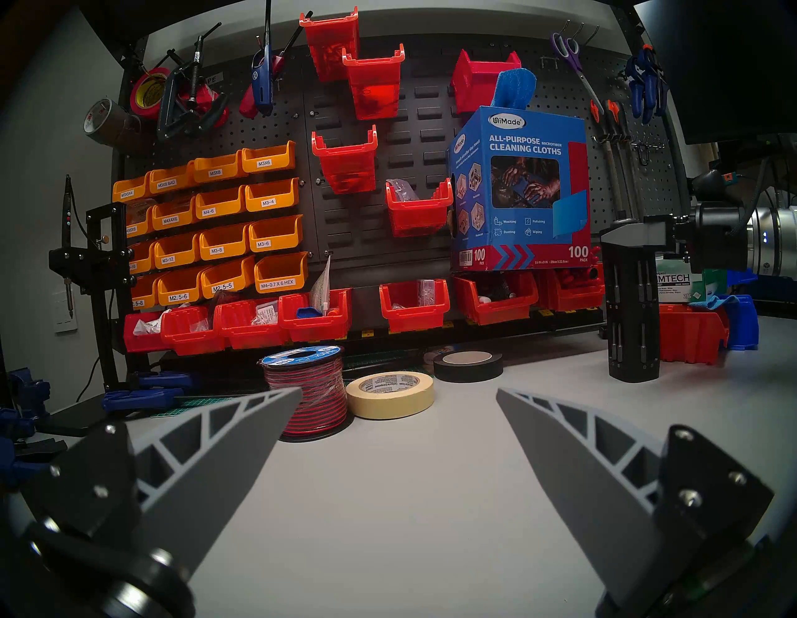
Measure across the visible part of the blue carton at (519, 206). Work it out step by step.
True size ≈ 23.4 cm
Opposite edges: (516, 110), (521, 269)
Apparent size = sqrt((521 - 516)^2 + (269 - 110)^2) = 159 px
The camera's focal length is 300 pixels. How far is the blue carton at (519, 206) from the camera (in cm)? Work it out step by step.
Depth = focal length * true size / apparent size = 300 * 23.4 / 159 = 44.2 cm
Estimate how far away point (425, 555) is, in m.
0.16
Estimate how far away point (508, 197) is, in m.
0.42
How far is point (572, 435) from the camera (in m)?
0.07
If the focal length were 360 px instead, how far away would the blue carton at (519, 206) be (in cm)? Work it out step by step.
Depth = focal length * true size / apparent size = 360 * 23.4 / 159 = 53.0 cm
